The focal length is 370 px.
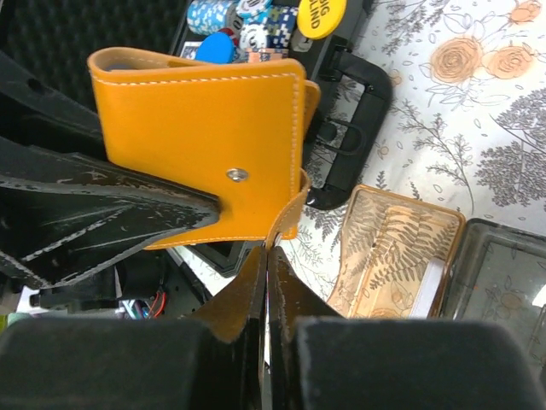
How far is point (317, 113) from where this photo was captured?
1.134 ft

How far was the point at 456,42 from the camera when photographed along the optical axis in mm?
313

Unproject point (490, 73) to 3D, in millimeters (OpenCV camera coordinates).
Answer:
(175, -106, 296)

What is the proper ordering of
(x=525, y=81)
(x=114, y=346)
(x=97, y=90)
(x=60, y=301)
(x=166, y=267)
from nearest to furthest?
(x=114, y=346) < (x=97, y=90) < (x=525, y=81) < (x=60, y=301) < (x=166, y=267)

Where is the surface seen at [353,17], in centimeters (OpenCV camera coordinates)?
(7.3, -17.0, 33.6)

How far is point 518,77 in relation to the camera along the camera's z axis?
0.284 m

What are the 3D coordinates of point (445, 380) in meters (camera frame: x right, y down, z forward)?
(0.014, 0.014, 0.030)

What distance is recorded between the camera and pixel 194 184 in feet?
0.502

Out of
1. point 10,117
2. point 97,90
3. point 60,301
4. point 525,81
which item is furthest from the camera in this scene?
point 60,301

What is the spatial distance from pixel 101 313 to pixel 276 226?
34.2 cm

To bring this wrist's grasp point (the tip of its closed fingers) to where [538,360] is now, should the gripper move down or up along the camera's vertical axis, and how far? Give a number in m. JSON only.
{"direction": "down", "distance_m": 0.088}

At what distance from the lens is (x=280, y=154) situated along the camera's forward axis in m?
0.139

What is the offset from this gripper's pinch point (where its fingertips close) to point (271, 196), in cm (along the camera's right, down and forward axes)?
(0.2, -2.3, 1.1)

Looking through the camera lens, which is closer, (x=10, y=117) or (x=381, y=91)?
(x=10, y=117)

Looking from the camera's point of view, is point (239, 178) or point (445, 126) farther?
point (445, 126)

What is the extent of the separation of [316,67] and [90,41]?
0.301 metres

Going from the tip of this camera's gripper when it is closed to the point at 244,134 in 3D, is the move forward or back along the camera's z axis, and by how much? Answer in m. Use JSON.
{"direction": "back", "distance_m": 0.018}

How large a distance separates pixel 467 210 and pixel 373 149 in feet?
0.319

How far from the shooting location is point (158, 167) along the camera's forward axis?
14.4 centimetres

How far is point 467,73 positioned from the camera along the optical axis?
0.305 m

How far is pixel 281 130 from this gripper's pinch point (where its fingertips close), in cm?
5.0

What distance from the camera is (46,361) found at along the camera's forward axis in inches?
1.21

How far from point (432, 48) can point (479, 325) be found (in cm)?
34.9

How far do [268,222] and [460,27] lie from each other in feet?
0.871

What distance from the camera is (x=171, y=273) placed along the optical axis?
1.541 ft

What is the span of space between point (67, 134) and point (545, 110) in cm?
31.2

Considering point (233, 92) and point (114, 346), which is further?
point (233, 92)
